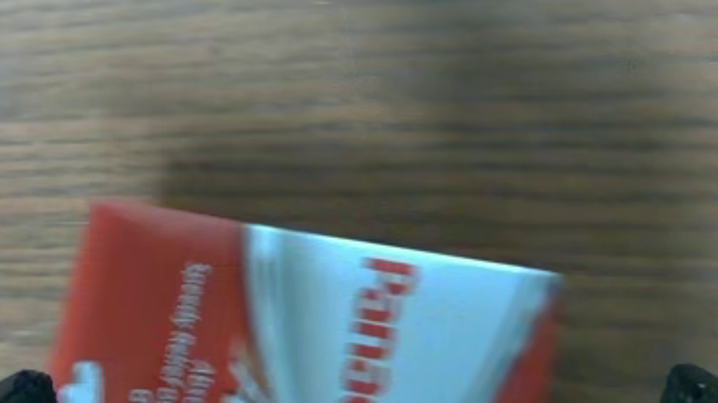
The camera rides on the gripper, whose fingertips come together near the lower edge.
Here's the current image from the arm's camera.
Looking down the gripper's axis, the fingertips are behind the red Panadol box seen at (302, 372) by 0.01 m.
